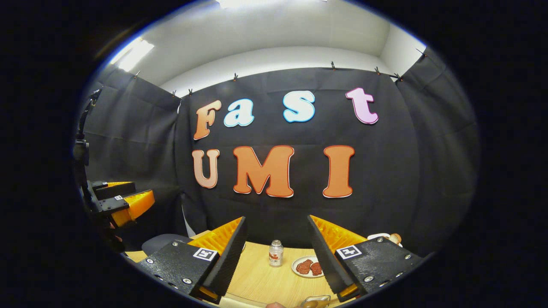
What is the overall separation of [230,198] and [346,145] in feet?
2.51

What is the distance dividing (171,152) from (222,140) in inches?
21.13

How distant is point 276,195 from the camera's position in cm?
72.0

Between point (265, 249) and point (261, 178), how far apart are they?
1.592ft

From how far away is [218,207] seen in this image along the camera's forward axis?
81.4 cm

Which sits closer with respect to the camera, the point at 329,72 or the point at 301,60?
the point at 329,72

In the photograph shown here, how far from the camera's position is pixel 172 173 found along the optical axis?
92.1 centimetres

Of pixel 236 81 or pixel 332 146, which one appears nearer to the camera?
pixel 332 146

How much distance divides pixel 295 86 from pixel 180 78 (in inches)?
68.94

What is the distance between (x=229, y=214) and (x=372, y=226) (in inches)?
35.21

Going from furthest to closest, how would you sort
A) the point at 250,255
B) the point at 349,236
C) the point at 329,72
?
the point at 329,72 → the point at 250,255 → the point at 349,236

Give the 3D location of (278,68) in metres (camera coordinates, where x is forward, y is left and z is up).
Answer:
(0.852, -0.029, 0.772)

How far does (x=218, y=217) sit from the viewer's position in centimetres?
81.5

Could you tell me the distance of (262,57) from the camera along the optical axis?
1.21 metres

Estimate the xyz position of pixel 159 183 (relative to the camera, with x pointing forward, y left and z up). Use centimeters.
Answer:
(82.8, 96.6, -24.9)

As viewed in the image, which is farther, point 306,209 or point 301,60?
point 301,60

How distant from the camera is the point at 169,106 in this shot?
36.01 inches

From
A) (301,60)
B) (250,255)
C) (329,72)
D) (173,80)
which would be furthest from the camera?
(173,80)

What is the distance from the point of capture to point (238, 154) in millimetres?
801

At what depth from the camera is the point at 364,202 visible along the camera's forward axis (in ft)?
1.94

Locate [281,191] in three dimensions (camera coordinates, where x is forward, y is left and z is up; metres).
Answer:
(0.715, -0.034, -0.211)

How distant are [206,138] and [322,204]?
2.918 feet

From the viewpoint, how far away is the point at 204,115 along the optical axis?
903 mm
